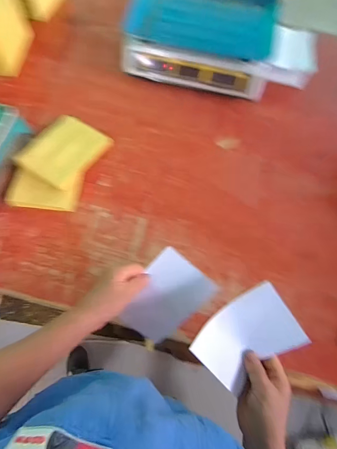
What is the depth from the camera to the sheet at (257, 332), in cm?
43.8
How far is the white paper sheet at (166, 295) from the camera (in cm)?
50.0
